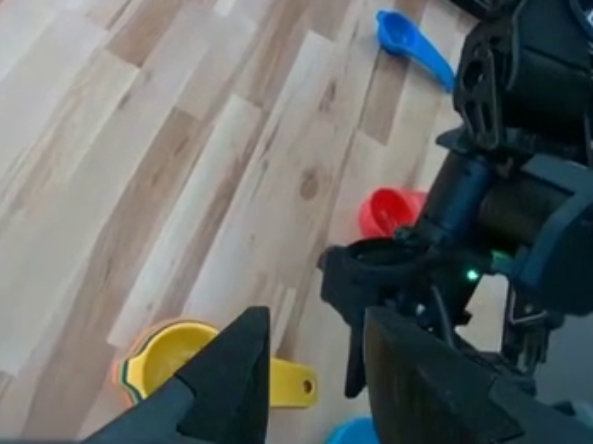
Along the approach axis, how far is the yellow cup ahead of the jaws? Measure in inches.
roughly 9.3 inches
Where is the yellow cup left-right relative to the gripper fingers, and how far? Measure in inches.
3.2 inches left
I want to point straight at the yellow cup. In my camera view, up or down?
down
